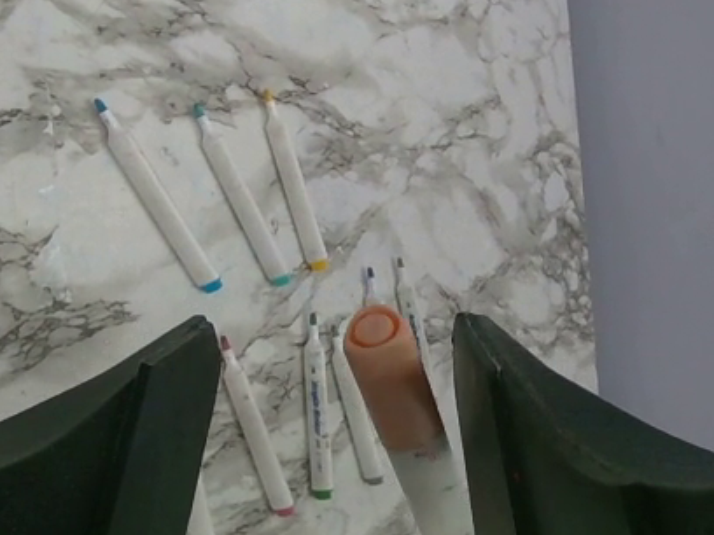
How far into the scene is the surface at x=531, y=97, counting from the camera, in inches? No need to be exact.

26 inches.

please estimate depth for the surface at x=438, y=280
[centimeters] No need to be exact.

53 centimeters.

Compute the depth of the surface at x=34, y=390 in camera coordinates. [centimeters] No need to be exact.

30 centimeters.

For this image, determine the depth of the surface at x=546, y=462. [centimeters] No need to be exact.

8 centimeters.

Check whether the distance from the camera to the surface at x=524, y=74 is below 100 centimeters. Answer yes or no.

Yes.

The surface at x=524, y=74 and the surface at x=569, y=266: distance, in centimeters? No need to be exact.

21 centimeters.

